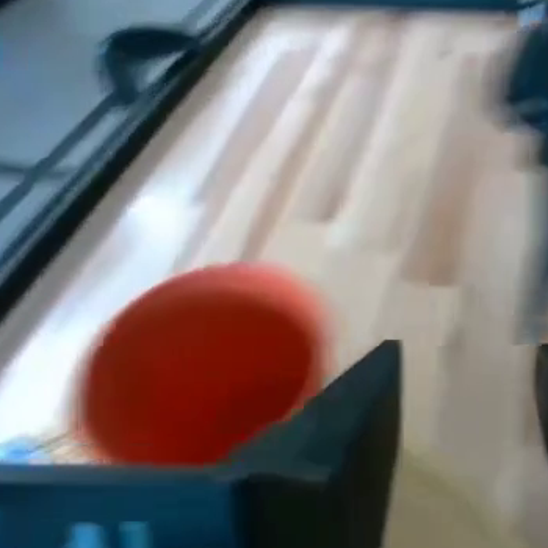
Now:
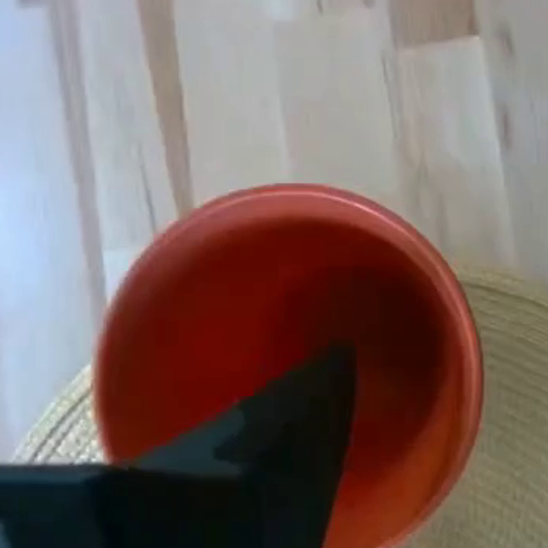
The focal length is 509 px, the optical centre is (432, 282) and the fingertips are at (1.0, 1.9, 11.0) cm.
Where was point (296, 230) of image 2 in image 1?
[260, 314]
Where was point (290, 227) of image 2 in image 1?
[257, 310]
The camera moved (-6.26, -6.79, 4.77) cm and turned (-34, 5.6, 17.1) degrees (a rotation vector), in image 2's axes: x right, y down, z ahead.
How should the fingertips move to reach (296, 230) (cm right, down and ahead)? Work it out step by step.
In image 1: (260, 314)
Lens distortion: small
Without the rotation = (260, 314) rotated by (34, -5.6, -17.1) degrees = (147, 55)
Disparity in y = 55 - 230 = -175 px
Pixels from centre = 55 - 282 = -227 px
Depth = (focal length * move down - pixels from centre * move ahead) / disparity = (509 * (-6.79) - (-227) * 4.77) / (-175) = (-3456.11 - (-1082.79)) / (-175) = -2373.32 / (-175) = 13.6 cm
Right of the camera = (x - centre x) * depth / focal length = (296 - 432) * 13.6 / 509 = -3.6 cm
Down from the camera = (y - centre y) * depth / focal length = (230 - 282) * 13.6 / 509 = -1.4 cm
From the fingertips = (right, down, depth) - fingertips = (-3.6, -1.4, 13.6) - (1.0, 1.9, 11.0) = (-4.6, -3.3, 2.6) cm
Between the fingers? no
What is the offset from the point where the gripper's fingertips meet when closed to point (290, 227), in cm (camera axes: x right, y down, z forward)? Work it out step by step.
In image 1: (257, 310)
Lens distortion: small
Without the rotation = (257, 310) rotated by (34, -5.6, -17.1) degrees = (141, 51)
Disparity in y = 51 - 227 = -176 px
Pixels from centre = 51 - 282 = -231 px
Depth = (focal length * move down - pixels from centre * move ahead) / disparity = (509 * (-6.79) - (-231) * 4.77) / (-176) = (-3456.11 - (-1101.87)) / (-176) = -2354.24 / (-176) = 13.4 cm
Right of the camera = (x - centre x) * depth / focal length = (290 - 432) * 13.4 / 509 = -3.7 cm
Down from the camera = (y - centre y) * depth / focal length = (227 - 282) * 13.4 / 509 = -1.4 cm
From the fingertips = (right, down, depth) - fingertips = (-3.7, -1.4, 13.4) - (1.0, 1.9, 11.0) = (-4.7, -3.3, 2.4) cm
Between the fingers? no
